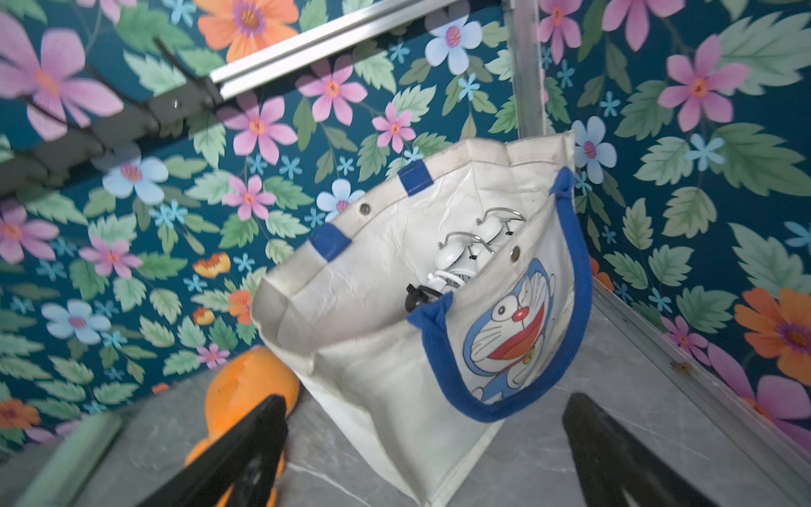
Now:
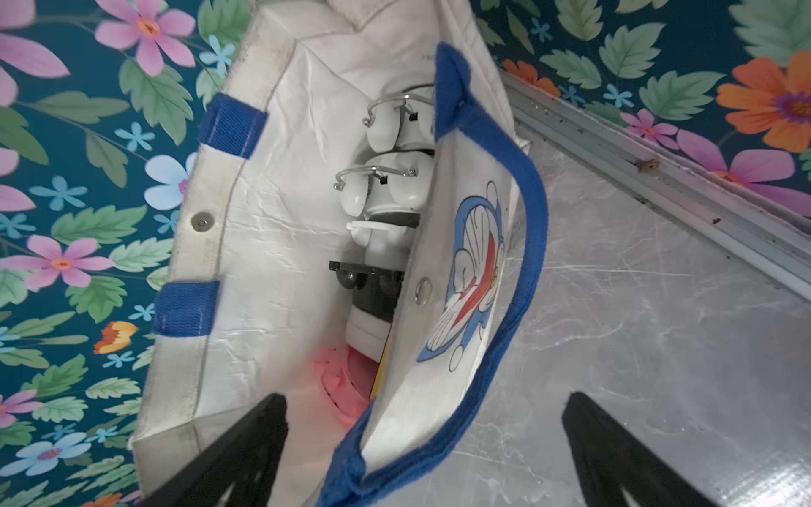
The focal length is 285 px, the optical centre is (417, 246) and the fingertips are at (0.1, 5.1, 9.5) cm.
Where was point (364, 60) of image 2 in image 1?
[500, 186]
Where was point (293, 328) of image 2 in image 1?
[364, 305]
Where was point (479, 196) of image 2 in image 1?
[545, 270]
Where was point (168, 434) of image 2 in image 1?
[277, 291]
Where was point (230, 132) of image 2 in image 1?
[412, 178]
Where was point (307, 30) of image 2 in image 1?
[481, 157]
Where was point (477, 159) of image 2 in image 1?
[552, 247]
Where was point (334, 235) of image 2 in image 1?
[416, 276]
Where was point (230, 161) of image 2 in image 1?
[400, 191]
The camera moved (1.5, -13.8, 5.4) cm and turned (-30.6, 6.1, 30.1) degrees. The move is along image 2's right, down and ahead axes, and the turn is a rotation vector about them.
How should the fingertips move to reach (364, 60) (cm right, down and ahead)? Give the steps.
Same point in image 1: (500, 186)
Lens distortion: small
Corrected for the turn = (500, 186) rotated by (30.6, -6.1, -30.1) degrees = (389, -46)
Shift in y = -46 − 60 = -106 px
Pixels from centre = -46 − 246 = -292 px
Depth = (focal length × move down − pixels from centre × move ahead) ÷ shift = (285 × (-13.8) − (-292) × 5.4) ÷ (-106) = (-3933 − (-1576.8)) ÷ (-106) = -2356.2 ÷ (-106) = 22.2 cm
Right of the camera ≈ -4.2 cm
Down from the camera ≈ -13.6 cm
From the fingertips = (right, down, depth) − fingertips = (-4.2, -13.6, 22.2) − (0.1, 5.1, 9.5) = (-4.3, -18.7, 12.7) cm
If I closed now, would that point be between the fingertips? no
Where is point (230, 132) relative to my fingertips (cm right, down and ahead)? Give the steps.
Same point in image 1: (412, 178)
Lens distortion: small
Corrected for the turn = (412, 178) rotated by (30.6, -6.1, -30.1) degrees = (281, 5)
Shift in y = 5 − 132 = -127 px
Pixels from centre = 5 − 246 = -241 px
Depth = (focal length × move down − pixels from centre × move ahead) ÷ shift = (285 × (-13.8) − (-241) × 5.4) ÷ (-127) = (-3933 − (-1301.4)) ÷ (-127) = -2631.6 ÷ (-127) = 20.7 cm
Right of the camera ≈ -13.7 cm
Down from the camera ≈ -7.8 cm
From the fingertips = (right, down, depth) − fingertips = (-13.7, -7.8, 20.7) − (0.1, 5.1, 9.5) = (-13.8, -12.9, 11.2) cm
If I closed now, would that point be between the fingertips? no
